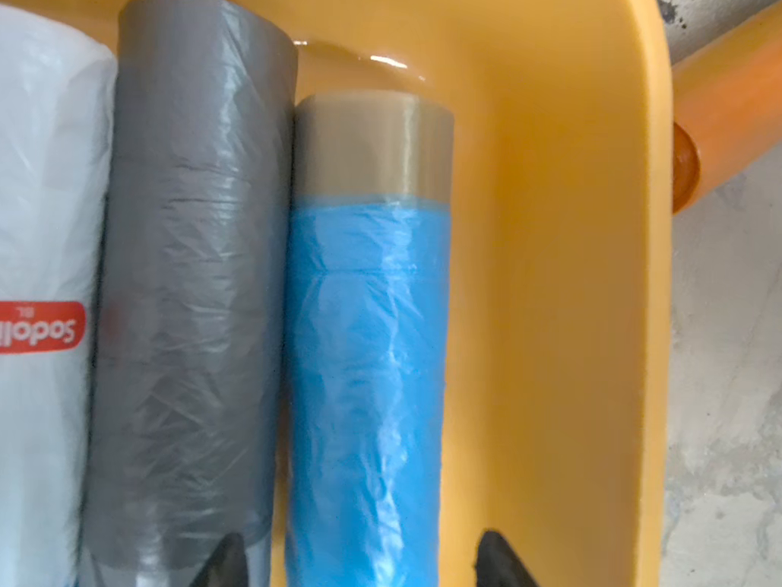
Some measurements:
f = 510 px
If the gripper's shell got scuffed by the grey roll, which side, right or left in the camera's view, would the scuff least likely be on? Right
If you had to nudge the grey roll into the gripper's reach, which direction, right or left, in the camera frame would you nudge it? Right
